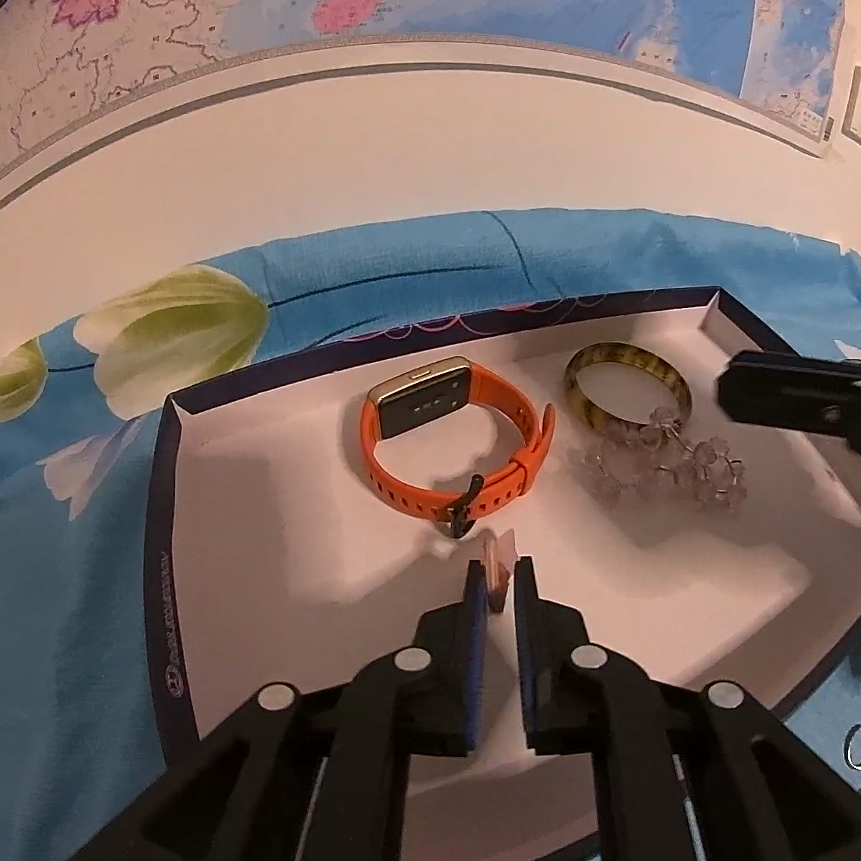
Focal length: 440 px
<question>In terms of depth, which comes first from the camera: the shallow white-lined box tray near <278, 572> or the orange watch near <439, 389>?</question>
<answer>the shallow white-lined box tray</answer>
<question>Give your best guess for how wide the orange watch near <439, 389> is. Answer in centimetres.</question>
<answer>6.7 centimetres</answer>
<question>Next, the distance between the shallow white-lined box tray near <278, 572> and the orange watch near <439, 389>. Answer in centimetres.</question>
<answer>9.0 centimetres</answer>
